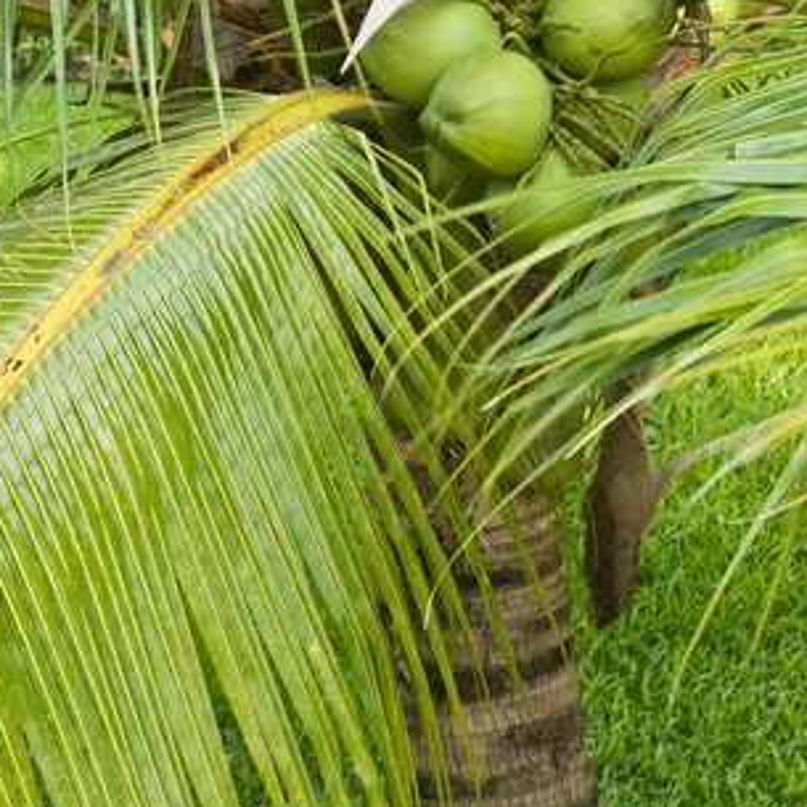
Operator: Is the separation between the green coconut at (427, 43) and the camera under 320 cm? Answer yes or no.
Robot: No
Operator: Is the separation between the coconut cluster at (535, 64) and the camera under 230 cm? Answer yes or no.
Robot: No
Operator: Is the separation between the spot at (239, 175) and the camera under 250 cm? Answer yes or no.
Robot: No
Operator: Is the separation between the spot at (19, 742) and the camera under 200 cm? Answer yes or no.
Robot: No
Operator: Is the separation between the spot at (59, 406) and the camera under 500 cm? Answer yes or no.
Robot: Yes
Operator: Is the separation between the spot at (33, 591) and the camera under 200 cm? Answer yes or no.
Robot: No
